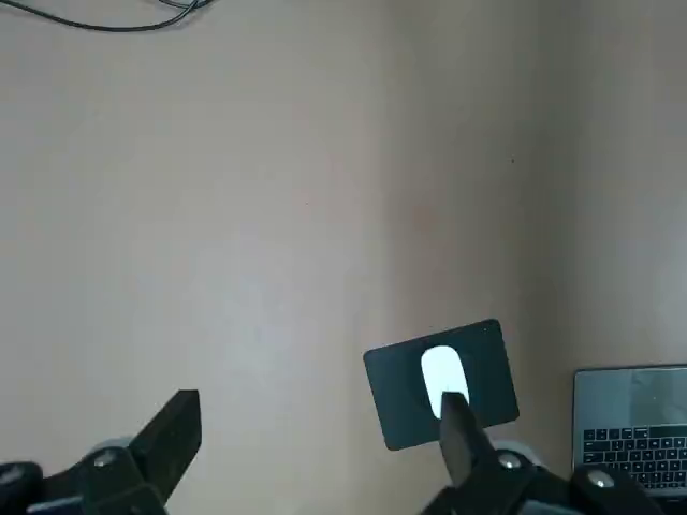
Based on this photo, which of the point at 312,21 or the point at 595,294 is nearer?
the point at 312,21

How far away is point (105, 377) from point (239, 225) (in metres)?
0.306

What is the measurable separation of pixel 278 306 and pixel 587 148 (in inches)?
19.45

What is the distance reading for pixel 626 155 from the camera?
58.4 cm

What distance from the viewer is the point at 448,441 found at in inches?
4.98

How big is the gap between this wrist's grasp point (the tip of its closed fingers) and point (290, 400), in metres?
0.498

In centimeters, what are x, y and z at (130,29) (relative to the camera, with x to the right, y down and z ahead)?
(-29.4, -32.0, 56.4)

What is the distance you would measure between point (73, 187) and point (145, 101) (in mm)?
160

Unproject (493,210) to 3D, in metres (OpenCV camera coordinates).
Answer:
(0.211, -0.075, 0.593)

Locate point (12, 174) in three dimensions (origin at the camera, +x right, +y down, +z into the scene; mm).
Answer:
(-471, -126, 584)

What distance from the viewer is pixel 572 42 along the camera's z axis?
0.567m

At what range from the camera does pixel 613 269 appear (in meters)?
0.603

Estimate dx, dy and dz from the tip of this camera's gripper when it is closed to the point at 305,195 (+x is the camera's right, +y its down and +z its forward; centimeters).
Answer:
(-4.8, -14.6, 43.4)

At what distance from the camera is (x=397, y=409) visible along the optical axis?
0.624m

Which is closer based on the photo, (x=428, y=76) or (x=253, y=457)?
(x=428, y=76)

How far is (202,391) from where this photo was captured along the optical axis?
0.621 metres

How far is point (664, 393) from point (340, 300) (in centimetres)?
50.6

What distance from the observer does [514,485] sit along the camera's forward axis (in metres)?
0.087

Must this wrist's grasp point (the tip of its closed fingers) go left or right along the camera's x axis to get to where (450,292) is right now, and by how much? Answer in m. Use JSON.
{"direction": "right", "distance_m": 0.161}

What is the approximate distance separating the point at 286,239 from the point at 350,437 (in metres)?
0.313

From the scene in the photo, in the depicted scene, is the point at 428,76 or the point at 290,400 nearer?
the point at 428,76

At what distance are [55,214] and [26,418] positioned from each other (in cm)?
31.5

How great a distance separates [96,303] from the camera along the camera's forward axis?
23.81 inches

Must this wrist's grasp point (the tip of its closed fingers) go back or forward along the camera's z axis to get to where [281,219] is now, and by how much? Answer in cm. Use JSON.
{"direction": "forward", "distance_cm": 43.8}

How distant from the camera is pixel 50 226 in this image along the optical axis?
1.943 ft
